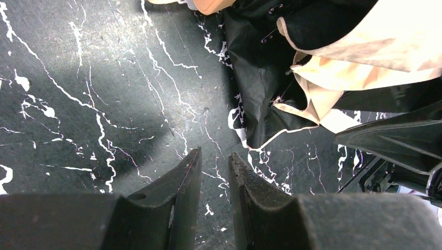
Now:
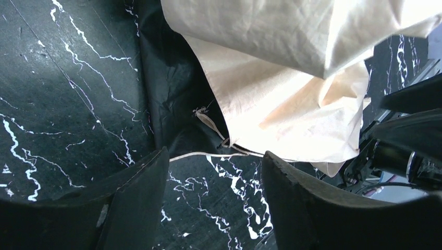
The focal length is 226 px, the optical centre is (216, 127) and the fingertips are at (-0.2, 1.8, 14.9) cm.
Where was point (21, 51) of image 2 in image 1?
[117, 57]
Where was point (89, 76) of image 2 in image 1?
[164, 80]
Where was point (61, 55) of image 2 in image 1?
[145, 61]
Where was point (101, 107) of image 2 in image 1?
[170, 107]
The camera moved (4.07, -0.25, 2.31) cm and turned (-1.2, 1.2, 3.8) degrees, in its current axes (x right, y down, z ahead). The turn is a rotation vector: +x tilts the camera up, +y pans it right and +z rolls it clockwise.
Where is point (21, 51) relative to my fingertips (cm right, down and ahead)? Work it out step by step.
In image 1: (117, 57)
Lens distortion: small
Without the rotation = (117, 57) rotated by (1.2, -1.2, -3.8) degrees = (106, 58)
Parallax in x = 106 - 21 = 85 px
Pixels from centre = 106 - 216 = -110 px
Depth = (focal length * move right - pixels from centre * move ahead) / parallax = (226 * 4.07 - (-110) * 2.31) / 85 = (919.82 - (-254.1)) / 85 = 1173.92 / 85 = 13.8 cm
Right of the camera ≈ -12.1 cm
Down from the camera ≈ -4.7 cm
Offset = (right, down, depth) - fingertips = (-12.1, -4.7, 13.8) - (-0.2, 1.8, 14.9) = (-11.9, -6.5, -1.1) cm
Would the fingertips close on that exact spot? no
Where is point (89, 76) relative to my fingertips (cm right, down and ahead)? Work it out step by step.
In image 1: (164, 80)
Lens distortion: small
Without the rotation = (164, 80) rotated by (1.2, -1.2, -3.8) degrees = (156, 79)
Parallax in x = 156 - 89 = 67 px
Pixels from centre = 156 - 216 = -60 px
Depth = (focal length * move right - pixels from centre * move ahead) / parallax = (226 * 4.07 - (-60) * 2.31) / 67 = (919.82 - (-138.6)) / 67 = 1058.42 / 67 = 15.8 cm
Right of the camera = (x - centre x) * depth / focal length = (89 - 216) * 15.8 / 226 = -8.9 cm
Down from the camera = (y - centre y) * depth / focal length = (76 - 127) * 15.8 / 226 = -3.6 cm
Offset = (right, down, depth) - fingertips = (-8.9, -3.6, 15.8) - (-0.2, 1.8, 14.9) = (-8.7, -5.4, 0.9) cm
Would the fingertips close on that exact spot? no
